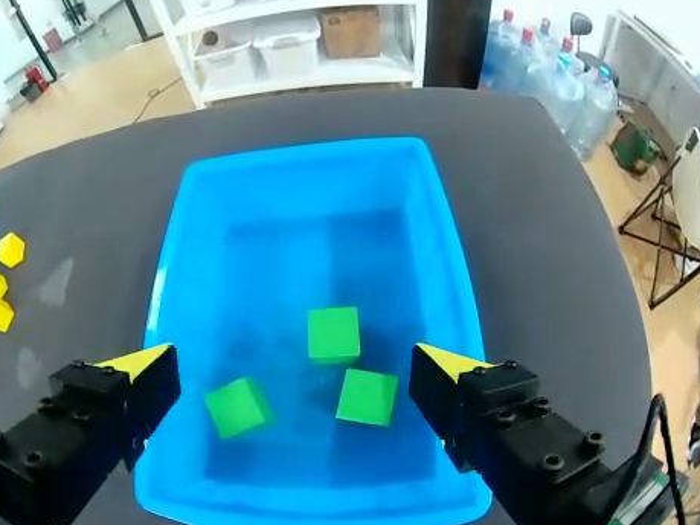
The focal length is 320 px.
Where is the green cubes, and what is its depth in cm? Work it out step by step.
Location: (334, 333)
Edges: (307, 335), (360, 335)
Size in pixels = 360 - 307 = 53 px
Actual size ~ 3.1 cm
Distance from the camera = focal length * actual size / size in pixels = 320 * 3.1 / 53 = 18.7 cm
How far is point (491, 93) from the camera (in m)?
0.33
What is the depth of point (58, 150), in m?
0.42
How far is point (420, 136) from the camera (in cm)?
30.0
